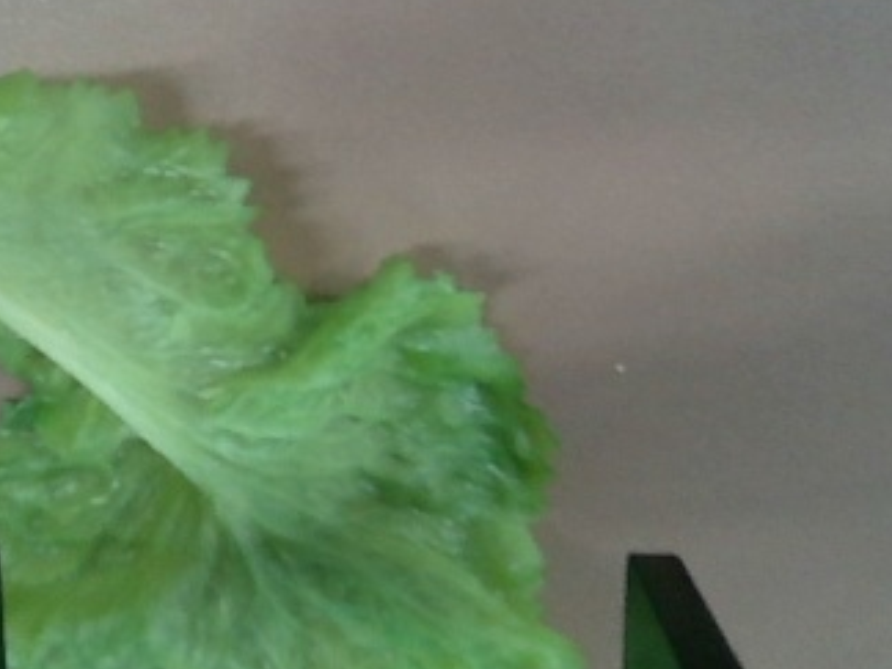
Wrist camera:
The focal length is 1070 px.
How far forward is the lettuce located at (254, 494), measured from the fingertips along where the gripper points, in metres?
0.02m.
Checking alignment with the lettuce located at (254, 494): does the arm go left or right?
Left.
